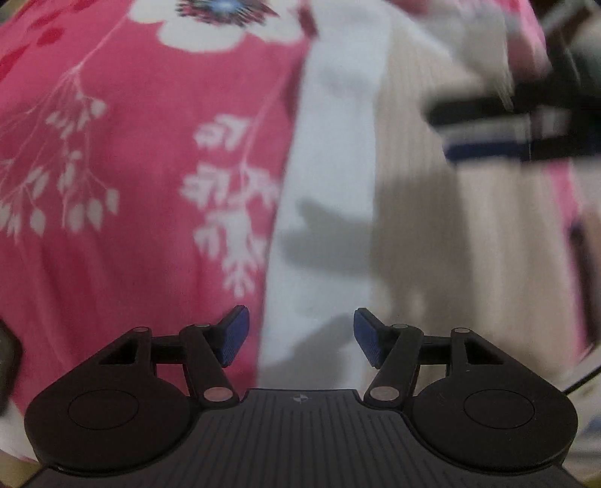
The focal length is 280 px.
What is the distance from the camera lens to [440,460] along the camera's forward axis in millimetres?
38

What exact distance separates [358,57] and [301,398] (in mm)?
319

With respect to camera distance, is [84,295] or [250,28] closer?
[84,295]

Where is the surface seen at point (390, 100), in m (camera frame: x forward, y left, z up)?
(0.250, -0.087, 0.154)

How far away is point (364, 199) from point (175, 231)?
13.6 cm

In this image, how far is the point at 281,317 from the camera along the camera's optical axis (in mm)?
166

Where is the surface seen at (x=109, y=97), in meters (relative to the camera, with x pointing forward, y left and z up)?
(0.155, 0.152, 0.120)

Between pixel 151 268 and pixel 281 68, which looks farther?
pixel 281 68

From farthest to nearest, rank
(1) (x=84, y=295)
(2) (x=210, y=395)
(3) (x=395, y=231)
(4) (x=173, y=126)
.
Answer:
(3) (x=395, y=231), (4) (x=173, y=126), (1) (x=84, y=295), (2) (x=210, y=395)

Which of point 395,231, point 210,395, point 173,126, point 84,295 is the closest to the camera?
point 210,395

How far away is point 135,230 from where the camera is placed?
0.479ft

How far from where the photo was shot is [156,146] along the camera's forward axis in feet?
0.53

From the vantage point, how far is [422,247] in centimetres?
22.1

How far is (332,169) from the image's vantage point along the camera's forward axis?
0.671 ft

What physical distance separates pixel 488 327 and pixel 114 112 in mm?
386

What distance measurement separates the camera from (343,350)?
6.85 inches

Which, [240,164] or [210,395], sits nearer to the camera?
[210,395]

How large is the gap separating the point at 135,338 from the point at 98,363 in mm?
19

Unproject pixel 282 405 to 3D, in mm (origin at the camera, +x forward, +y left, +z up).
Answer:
(58, 5, -36)

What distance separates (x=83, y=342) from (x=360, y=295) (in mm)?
180

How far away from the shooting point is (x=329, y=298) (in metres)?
0.18

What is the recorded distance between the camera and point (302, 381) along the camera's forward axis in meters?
0.16

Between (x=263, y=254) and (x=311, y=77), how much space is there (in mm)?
172
